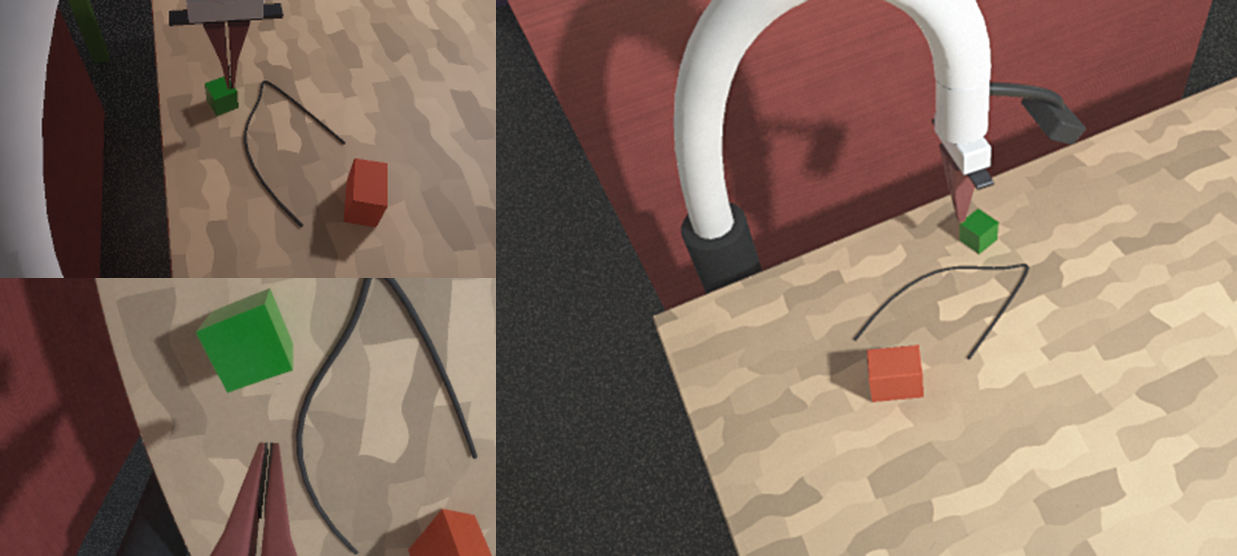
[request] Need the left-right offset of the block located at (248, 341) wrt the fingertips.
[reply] left 1.1 cm
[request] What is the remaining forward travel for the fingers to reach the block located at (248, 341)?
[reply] roughly 3.2 cm
